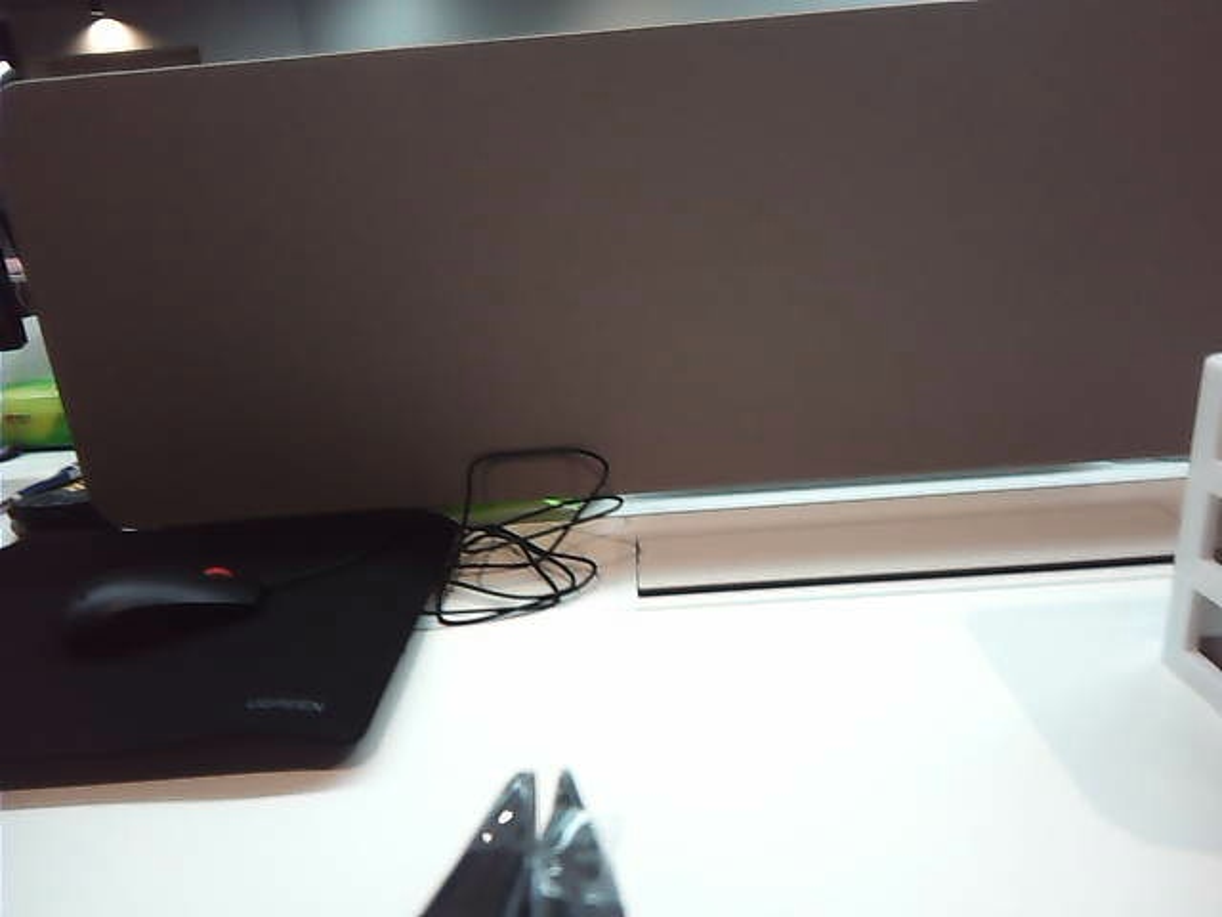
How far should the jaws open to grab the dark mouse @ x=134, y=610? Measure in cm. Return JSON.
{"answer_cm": 4.2}
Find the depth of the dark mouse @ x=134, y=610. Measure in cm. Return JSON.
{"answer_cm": 49.0}
